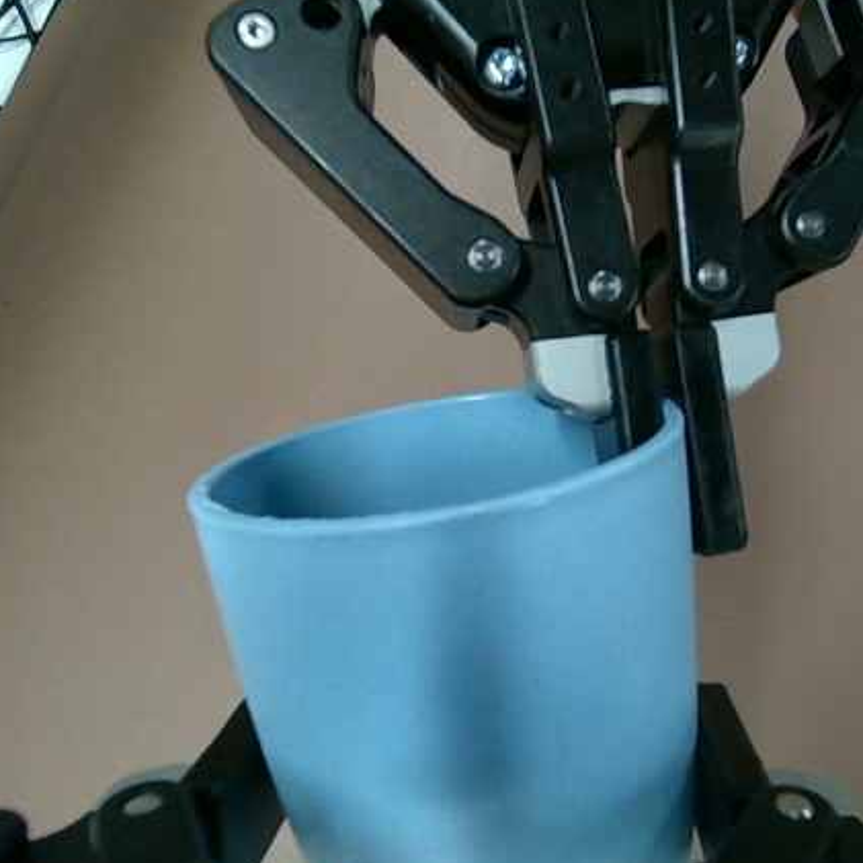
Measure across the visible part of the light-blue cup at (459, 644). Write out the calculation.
Actual size ≈ 6.6 cm
Endpoints: (232, 651), (693, 638)
Apparent size = sqrt((693 - 232)^2 + (651 - 638)^2) = 461 px
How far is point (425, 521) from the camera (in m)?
0.091
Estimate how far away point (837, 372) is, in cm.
61.4
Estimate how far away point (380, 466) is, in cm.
15.2
